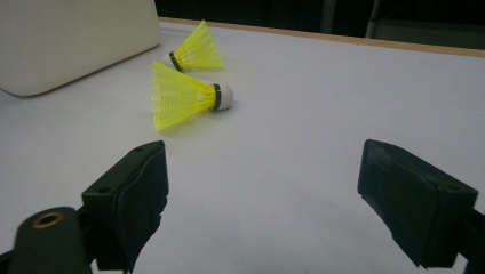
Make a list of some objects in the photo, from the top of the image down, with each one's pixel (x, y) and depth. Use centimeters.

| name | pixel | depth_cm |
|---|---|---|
| white box | [46, 45] | 29.5 |
| yellow shuttlecock | [199, 50] | 33.1 |
| yellow shuttlecock | [177, 97] | 22.8 |

